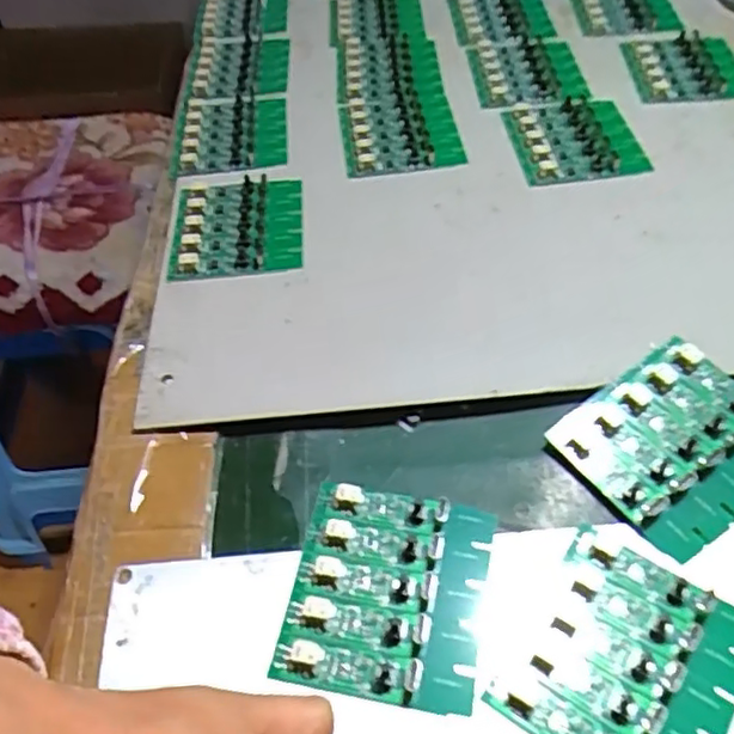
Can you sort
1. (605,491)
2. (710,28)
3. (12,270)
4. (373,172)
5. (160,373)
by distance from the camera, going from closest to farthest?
(605,491), (160,373), (373,172), (710,28), (12,270)

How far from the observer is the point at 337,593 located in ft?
0.783

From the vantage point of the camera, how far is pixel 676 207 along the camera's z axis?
34.4cm

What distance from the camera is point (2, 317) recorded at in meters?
0.700

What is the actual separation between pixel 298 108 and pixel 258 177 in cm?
16.5

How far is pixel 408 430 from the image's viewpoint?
0.284 meters

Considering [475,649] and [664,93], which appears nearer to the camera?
[475,649]

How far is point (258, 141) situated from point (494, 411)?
204 millimetres

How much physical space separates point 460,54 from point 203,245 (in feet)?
0.686

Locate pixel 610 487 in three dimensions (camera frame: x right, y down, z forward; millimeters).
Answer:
(84, 42, 258)

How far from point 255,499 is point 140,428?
0.177ft

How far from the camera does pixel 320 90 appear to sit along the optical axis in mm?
490

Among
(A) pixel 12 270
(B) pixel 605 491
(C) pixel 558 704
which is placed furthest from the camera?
(A) pixel 12 270

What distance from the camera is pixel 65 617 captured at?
9.48 inches

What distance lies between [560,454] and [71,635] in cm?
17.5

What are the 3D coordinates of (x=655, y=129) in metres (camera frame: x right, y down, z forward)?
(0.148, -0.122, 0.382)

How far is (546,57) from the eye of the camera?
0.433 m

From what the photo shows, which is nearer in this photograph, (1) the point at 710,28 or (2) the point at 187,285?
(2) the point at 187,285

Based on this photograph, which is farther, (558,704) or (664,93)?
(664,93)

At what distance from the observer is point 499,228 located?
1.148ft

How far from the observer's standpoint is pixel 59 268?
70.5 centimetres

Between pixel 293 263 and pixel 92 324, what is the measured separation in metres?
0.448

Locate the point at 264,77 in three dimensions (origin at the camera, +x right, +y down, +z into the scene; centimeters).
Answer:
(-6.0, -16.9, 43.4)
